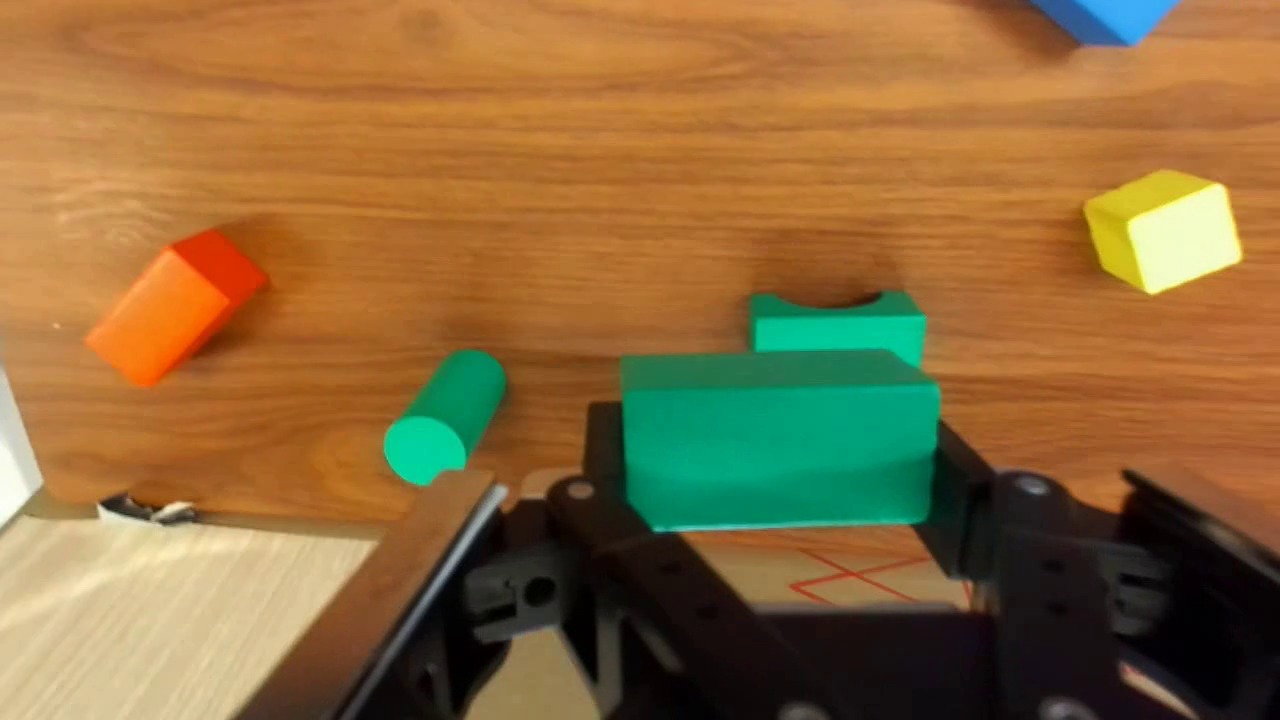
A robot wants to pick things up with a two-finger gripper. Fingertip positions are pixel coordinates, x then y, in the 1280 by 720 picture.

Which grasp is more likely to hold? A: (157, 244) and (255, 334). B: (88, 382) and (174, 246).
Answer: A

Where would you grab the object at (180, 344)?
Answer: [[146, 255], [248, 343]]

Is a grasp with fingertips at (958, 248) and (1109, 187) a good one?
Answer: No

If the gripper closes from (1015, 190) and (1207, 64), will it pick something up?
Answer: No

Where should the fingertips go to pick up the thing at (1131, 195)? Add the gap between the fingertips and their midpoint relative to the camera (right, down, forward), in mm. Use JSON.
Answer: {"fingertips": [[1129, 143], [1169, 294]], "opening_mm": 62, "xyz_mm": [186, -51, 268]}

